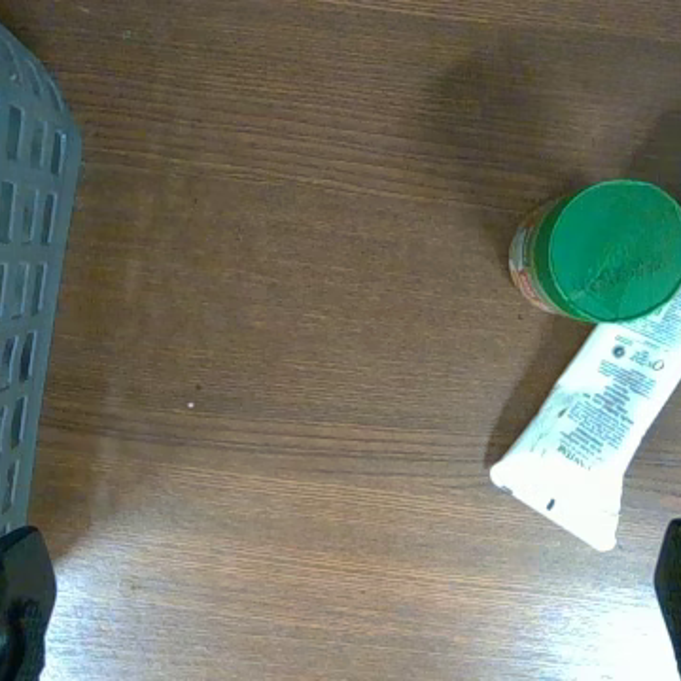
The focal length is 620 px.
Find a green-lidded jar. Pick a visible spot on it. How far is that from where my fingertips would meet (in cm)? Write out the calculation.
Where the fingertips would meet: at (354, 559), depth ≈ 9.5 cm
Green-lidded jar: at (604, 244), depth ≈ 27.7 cm
Forward = object depth − fingertip depth = 27.7 − 9.5 = 18.2 cm
Right of the fingertips ≈ 11.1 cm
Down from the fingertips ≈ -7.8 cm
Straight-line distance = √(forward² + right² + down²) = √(18.2² + 11.1² + (-7.8)²) = 22.7 cm
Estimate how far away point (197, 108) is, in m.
0.355
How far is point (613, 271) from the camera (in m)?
0.278
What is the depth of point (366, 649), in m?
0.388
